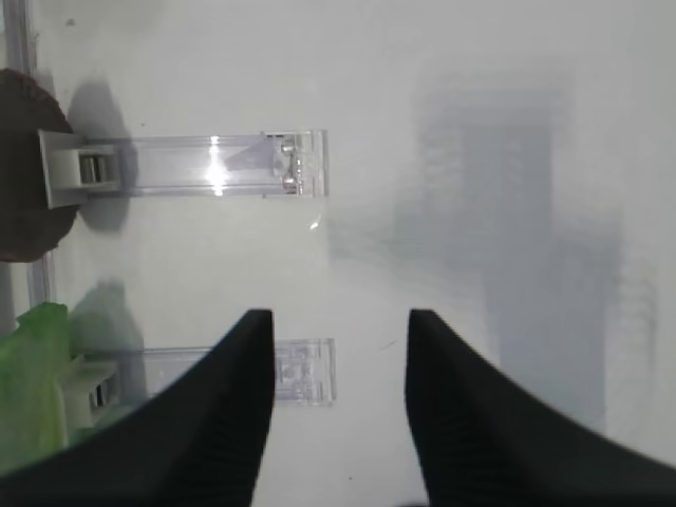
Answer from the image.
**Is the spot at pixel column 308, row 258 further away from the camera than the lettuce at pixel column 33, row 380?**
yes

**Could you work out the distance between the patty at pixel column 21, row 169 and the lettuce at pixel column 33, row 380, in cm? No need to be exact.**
approx. 10 centimeters

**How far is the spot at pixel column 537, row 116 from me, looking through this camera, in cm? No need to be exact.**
approx. 29 centimeters

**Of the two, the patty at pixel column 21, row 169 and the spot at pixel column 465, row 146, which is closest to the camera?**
the patty at pixel column 21, row 169

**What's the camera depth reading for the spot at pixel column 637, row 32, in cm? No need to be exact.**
approx. 28 centimeters

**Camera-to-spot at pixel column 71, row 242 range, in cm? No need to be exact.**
approx. 30 centimeters

